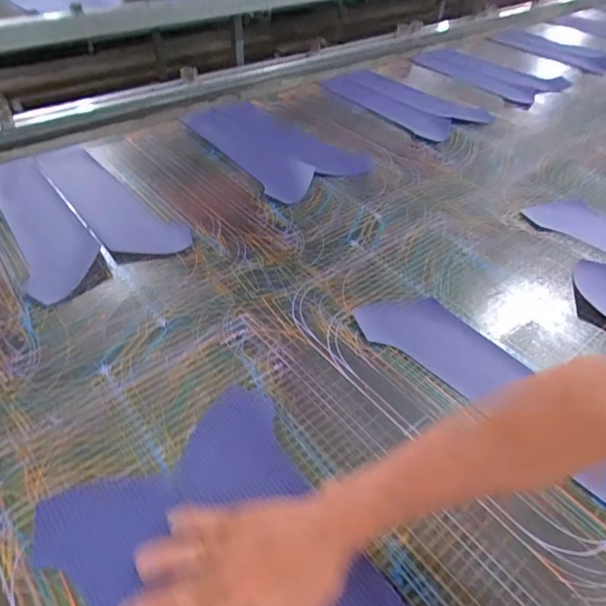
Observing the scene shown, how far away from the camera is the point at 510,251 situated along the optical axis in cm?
68.2

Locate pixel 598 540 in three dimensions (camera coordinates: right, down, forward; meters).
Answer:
(0.256, 0.205, 0.402)

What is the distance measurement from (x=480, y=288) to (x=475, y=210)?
0.177 meters

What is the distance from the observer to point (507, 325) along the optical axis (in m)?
0.573

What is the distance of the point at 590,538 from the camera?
0.403 m

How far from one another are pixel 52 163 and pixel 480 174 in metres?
0.750

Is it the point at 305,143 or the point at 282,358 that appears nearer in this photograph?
the point at 282,358

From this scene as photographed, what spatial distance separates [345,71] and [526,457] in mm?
1134

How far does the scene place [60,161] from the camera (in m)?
0.821

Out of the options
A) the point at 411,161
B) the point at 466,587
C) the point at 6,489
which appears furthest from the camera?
the point at 411,161

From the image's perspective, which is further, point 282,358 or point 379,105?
point 379,105

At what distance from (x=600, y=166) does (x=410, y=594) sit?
31.67 inches

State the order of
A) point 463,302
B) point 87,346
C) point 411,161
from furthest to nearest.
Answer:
1. point 411,161
2. point 463,302
3. point 87,346

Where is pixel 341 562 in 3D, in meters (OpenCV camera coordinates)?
(0.030, 0.201, 0.360)

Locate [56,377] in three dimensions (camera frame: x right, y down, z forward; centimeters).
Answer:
(-26.8, 8.1, 50.5)

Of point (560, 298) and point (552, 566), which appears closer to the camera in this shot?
point (552, 566)

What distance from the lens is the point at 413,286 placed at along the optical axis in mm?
621

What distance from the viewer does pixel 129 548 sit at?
38.2cm

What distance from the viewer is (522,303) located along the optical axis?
0.600m

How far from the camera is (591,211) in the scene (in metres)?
0.745

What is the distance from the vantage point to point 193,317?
1.904 ft

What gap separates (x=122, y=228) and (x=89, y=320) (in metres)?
0.175

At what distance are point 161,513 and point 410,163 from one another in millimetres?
716
